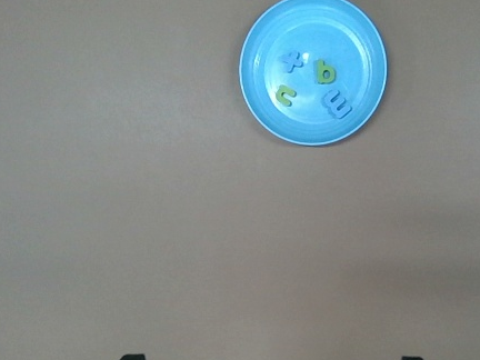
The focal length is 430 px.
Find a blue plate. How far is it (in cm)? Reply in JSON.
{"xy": [313, 8], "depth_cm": 57.6}
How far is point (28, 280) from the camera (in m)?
0.67
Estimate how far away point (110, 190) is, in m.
0.64
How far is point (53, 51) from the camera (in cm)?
61.4
